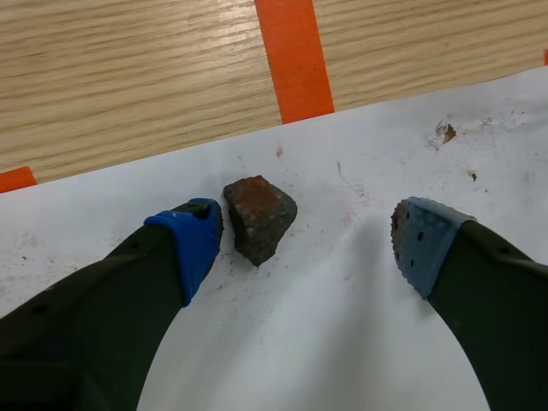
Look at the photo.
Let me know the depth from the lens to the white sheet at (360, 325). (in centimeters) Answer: 13.6 cm.
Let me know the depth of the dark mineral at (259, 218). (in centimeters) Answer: 10.6 cm.
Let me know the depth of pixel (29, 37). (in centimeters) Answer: 9.9 cm.
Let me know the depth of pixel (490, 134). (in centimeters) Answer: 13.3 cm.
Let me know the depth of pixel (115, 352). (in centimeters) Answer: 7.7 cm.
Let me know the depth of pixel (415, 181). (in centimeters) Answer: 13.1 cm.
